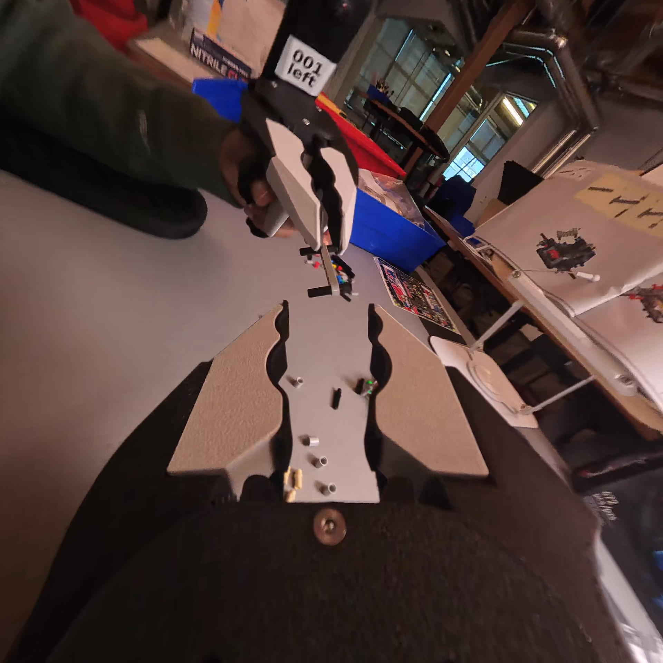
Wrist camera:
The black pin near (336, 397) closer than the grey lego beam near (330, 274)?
No

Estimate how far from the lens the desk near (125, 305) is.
8.6 inches

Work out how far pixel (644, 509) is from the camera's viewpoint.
14.1 inches

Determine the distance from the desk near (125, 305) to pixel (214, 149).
6.1 inches

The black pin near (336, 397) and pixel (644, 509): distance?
17.3 inches

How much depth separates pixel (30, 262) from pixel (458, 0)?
146.6 inches

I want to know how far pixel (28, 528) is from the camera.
4.8 inches

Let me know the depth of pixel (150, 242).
11.0 inches

